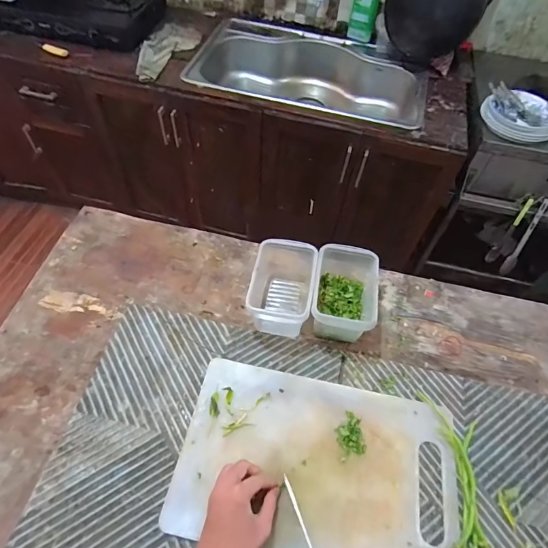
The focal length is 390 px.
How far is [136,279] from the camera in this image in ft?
2.477

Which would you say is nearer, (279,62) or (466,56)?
(466,56)

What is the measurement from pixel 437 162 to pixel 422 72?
435mm

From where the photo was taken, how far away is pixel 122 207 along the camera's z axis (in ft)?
6.349

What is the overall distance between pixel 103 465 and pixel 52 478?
70 mm

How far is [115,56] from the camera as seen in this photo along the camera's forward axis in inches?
57.38

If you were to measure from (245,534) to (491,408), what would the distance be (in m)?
0.428

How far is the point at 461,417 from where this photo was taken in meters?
0.615

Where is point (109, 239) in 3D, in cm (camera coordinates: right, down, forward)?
(-33.8, -7.1, 79.8)

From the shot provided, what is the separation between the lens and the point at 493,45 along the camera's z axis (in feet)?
4.844

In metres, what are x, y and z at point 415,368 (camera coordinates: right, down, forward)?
(0.243, 0.162, 0.666)

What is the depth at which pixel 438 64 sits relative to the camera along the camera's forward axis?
4.600 ft

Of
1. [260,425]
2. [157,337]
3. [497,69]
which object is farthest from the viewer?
[497,69]

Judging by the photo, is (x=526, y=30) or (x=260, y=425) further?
(x=526, y=30)

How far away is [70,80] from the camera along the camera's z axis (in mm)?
1385

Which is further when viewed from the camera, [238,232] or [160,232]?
[238,232]

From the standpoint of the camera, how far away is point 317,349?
0.679 metres

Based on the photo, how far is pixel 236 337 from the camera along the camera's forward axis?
686 mm

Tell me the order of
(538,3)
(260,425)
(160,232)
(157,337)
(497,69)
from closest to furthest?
1. (260,425)
2. (157,337)
3. (160,232)
4. (538,3)
5. (497,69)

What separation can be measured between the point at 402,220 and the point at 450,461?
96.8cm

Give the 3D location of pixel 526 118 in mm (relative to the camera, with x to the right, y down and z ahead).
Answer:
(766, -471, 1174)

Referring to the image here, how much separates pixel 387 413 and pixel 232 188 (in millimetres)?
1178

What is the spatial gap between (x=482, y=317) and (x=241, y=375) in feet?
1.541
